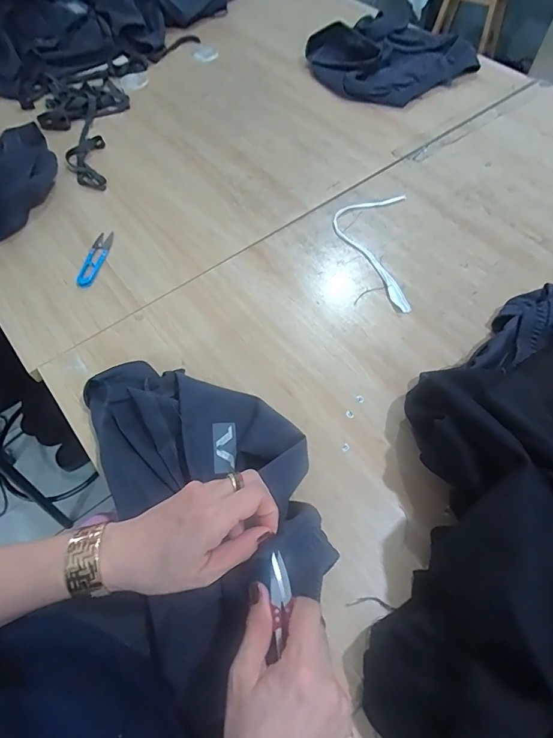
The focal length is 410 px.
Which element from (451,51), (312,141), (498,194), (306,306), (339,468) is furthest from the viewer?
(451,51)

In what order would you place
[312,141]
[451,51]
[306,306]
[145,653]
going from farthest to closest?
[451,51], [312,141], [306,306], [145,653]

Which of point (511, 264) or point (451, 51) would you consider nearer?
point (511, 264)

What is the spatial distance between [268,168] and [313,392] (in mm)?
482

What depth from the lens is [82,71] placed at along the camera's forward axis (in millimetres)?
924

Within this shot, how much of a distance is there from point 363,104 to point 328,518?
85.2 centimetres

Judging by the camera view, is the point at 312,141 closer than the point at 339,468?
No

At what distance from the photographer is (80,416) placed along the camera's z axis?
1.700 feet

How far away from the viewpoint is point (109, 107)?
0.880m

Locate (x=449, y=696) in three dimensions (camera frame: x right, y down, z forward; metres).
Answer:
(0.135, 0.255, 0.318)

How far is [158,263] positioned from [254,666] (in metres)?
0.565

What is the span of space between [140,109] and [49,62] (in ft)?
0.857

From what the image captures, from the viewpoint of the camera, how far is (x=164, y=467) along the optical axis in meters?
0.474

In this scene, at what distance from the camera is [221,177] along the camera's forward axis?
0.767m

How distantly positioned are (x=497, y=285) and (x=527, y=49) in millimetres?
2253

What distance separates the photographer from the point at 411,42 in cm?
92.8

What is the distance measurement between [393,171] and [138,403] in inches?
24.45

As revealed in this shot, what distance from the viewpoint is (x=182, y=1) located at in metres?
1.016

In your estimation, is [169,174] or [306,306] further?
[169,174]

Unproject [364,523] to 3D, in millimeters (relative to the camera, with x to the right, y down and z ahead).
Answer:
(99, 174, 460)

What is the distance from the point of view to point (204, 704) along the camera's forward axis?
12.94 inches

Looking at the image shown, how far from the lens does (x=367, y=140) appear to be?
801 mm

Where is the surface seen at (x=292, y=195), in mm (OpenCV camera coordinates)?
(30, -313, 739)
